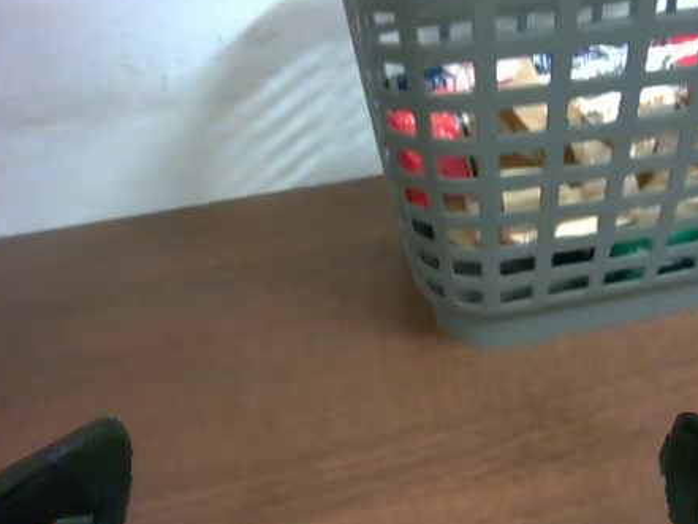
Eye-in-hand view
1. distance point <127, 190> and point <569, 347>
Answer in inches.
20.2in.
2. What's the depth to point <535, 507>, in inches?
9.7in.
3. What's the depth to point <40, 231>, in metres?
0.642m.
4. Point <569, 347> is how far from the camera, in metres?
0.329m.
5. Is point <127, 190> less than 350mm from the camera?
No.
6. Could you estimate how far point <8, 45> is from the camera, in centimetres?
53.8cm.
